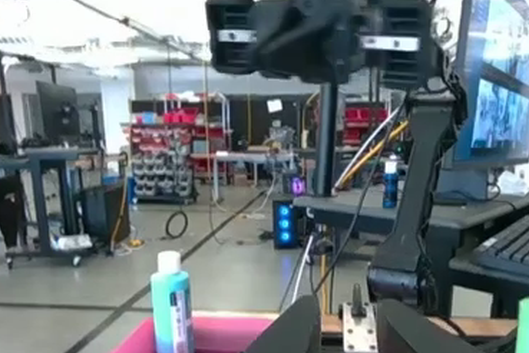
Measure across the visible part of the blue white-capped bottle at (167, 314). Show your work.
Physical span: about 4.8 cm
Opposite edges: (152, 316), (190, 313)
Span in pixels = sqrt((190 - 152)^2 + (316 - 313)^2) = 38 px
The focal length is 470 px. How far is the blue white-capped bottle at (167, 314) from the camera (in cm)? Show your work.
Distance = focal length * physical span / span in pixels = 470 * 4.8 / 38 = 59.4 cm
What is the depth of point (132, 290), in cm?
324.0
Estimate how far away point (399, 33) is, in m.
0.334
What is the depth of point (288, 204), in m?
4.250
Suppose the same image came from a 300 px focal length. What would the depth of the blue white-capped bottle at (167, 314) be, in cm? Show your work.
Distance = focal length * physical span / span in pixels = 300 * 4.8 / 38 = 37.9 cm
